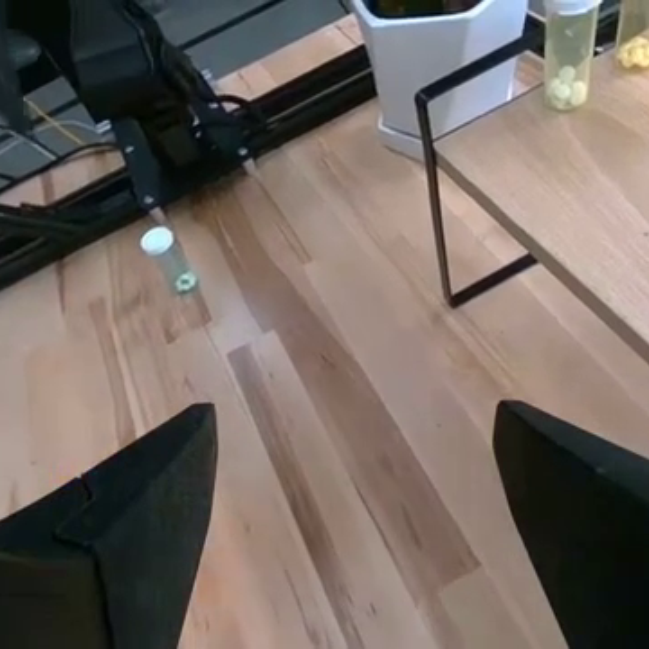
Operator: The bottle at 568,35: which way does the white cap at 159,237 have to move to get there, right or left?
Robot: right
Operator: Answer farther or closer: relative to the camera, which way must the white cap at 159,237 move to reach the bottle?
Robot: closer
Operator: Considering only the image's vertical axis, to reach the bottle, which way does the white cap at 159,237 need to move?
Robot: up
